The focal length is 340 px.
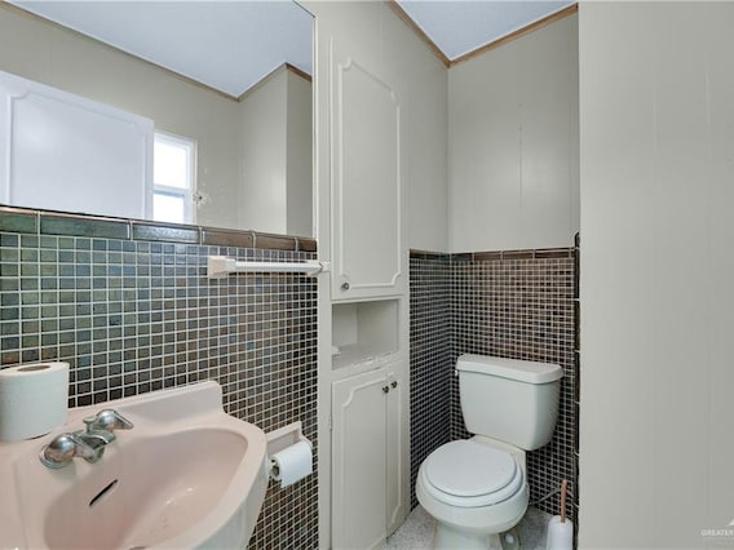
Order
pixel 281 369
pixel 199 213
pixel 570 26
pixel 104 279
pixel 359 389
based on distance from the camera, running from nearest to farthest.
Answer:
pixel 104 279
pixel 199 213
pixel 281 369
pixel 359 389
pixel 570 26

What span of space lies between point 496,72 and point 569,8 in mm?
410

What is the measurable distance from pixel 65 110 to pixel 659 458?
1.79m

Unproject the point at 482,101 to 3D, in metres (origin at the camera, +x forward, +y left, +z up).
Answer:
(2.06, -0.69, 1.04)

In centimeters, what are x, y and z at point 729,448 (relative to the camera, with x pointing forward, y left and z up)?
(87, -90, -43)

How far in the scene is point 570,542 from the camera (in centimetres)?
138

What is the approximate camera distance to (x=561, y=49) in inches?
71.4

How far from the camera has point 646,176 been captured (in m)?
0.96

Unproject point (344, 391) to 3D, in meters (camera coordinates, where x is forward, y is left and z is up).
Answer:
(1.40, 0.09, -0.48)

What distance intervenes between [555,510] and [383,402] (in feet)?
3.65

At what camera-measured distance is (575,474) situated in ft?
3.95

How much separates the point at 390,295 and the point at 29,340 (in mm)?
1249

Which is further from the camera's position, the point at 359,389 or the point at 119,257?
the point at 359,389

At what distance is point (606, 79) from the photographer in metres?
1.03

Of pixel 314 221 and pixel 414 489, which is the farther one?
pixel 414 489

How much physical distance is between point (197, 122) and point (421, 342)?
145 cm

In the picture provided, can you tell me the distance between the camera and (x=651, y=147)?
0.96 meters

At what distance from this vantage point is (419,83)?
76.1 inches

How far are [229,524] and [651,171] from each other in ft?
4.20

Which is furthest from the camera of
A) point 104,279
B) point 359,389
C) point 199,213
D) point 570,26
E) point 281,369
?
point 570,26

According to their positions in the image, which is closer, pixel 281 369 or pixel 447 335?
pixel 281 369

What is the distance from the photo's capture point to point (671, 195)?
929 millimetres

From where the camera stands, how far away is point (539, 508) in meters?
1.84
